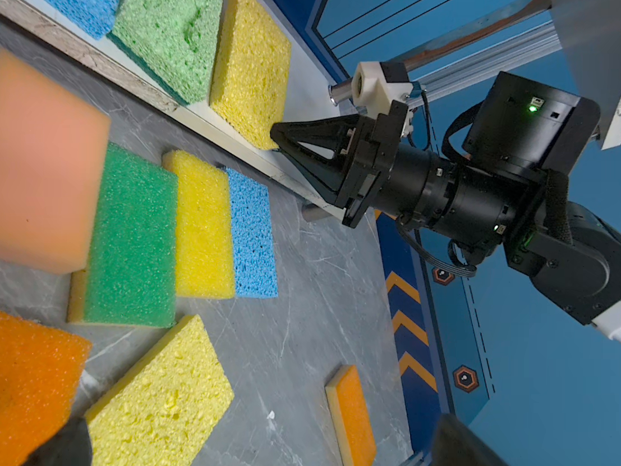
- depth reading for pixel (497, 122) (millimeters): 293
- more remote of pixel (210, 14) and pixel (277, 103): pixel (277, 103)
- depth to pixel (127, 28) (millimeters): 205
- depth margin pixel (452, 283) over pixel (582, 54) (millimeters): 447
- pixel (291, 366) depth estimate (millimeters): 432
